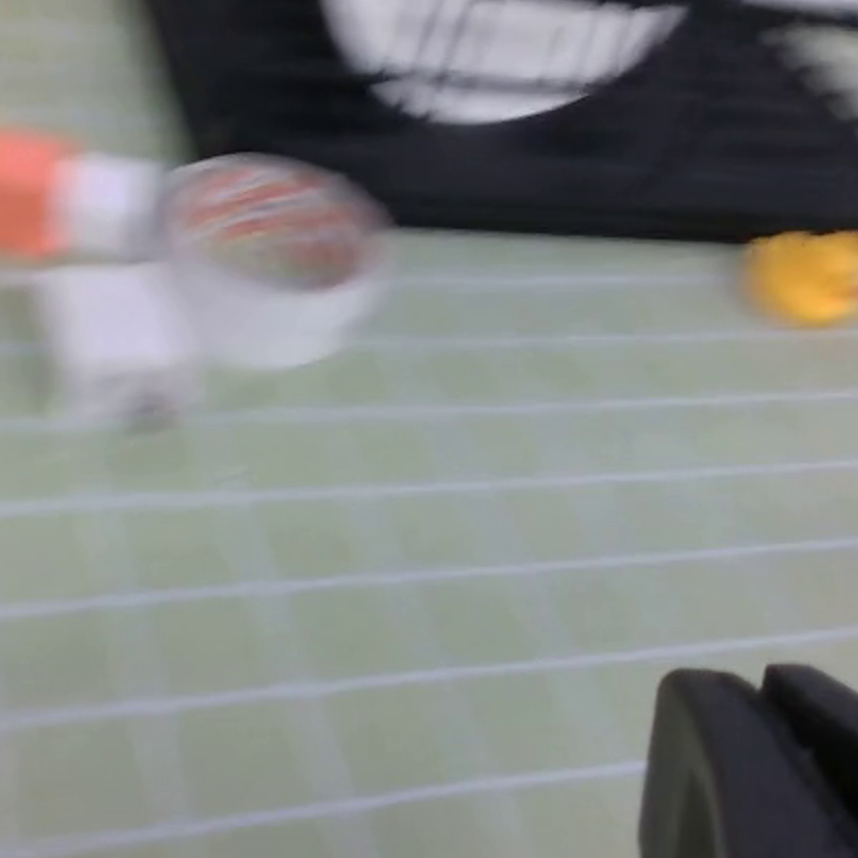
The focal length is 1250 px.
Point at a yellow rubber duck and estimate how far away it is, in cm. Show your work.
Location: (806, 280)
Edge pixels: (817, 236), (817, 325)
Size in pixels = 325 - 236 = 89 px
True size ≈ 4.2 cm
Distance = focal length · true size / size in pixels = 1250 · 4.2 / 89 = 59.0 cm
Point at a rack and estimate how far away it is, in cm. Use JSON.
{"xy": [729, 140], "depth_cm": 69.5}
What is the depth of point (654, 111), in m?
0.70
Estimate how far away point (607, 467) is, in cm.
50.3
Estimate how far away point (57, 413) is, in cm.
45.8
